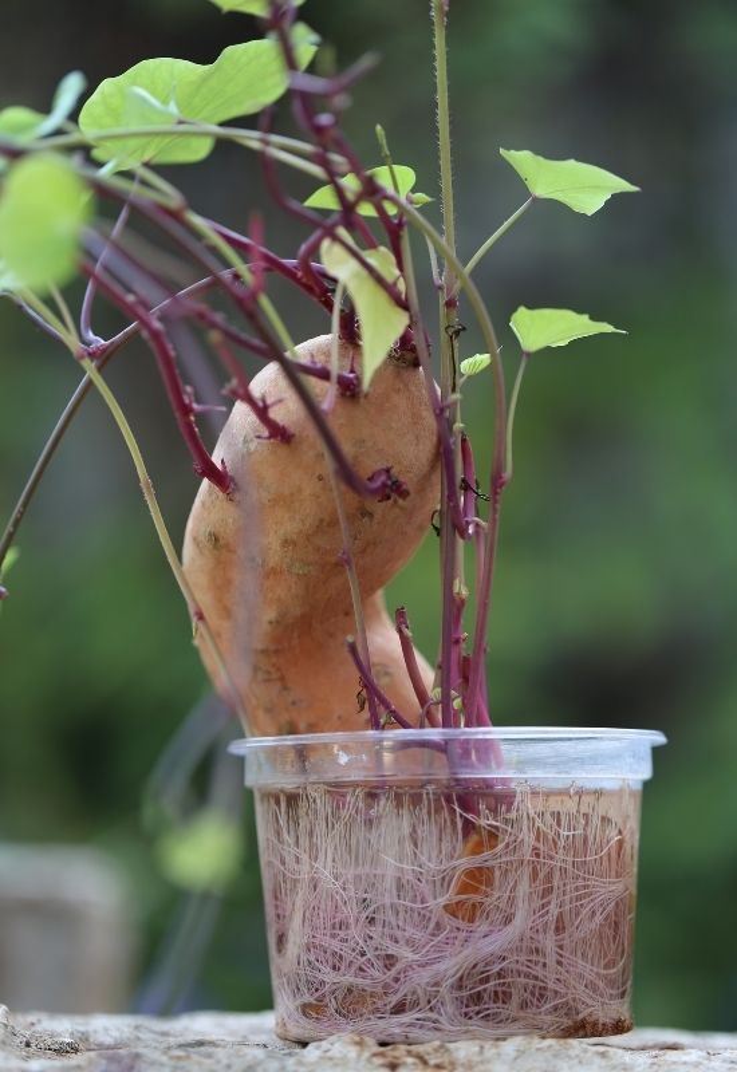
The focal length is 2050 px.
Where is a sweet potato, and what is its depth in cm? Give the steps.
Pixel: (302, 544)
Edge pixels: (272, 732), (353, 349)
Size in pixels = sqrt((353 - 272)^2 + (732 - 349)^2) = 391 px
Physical size ≈ 11.2 cm
Distance = focal length * physical size / size in pixels = 2050 * 11.2 / 391 = 58.7 cm
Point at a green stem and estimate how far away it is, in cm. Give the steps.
Pixel: (146, 492)
Edge pixels: (30, 291), (247, 729)
Size in pixels = sqrt((247 - 30)^2 + (729 - 291)^2) = 489 px
Physical size ≈ 13.6 cm
Distance = focal length * physical size / size in pixels = 2050 * 13.6 / 489 = 57.0 cm
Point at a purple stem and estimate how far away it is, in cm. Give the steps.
Pixel: (249, 308)
Edge pixels: (148, 204), (386, 499)
Size in pixels = sqrt((386 - 148)^2 + (499 - 204)^2) = 379 px
Physical size ≈ 9.2 cm
Distance = focal length * physical size / size in pixels = 2050 * 9.2 / 379 = 49.8 cm
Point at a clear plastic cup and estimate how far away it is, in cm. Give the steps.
Pixel: (448, 881)
Edge pixels: (263, 881), (633, 877)
Size in pixels = sqrt((633 - 263)^2 + (881 - 877)^2) = 370 px
Physical size ≈ 9.9 cm
Distance = focal length * physical size / size in pixels = 2050 * 9.9 / 370 = 54.9 cm
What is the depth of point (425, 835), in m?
0.544
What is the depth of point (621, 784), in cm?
56.8
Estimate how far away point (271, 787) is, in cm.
57.6
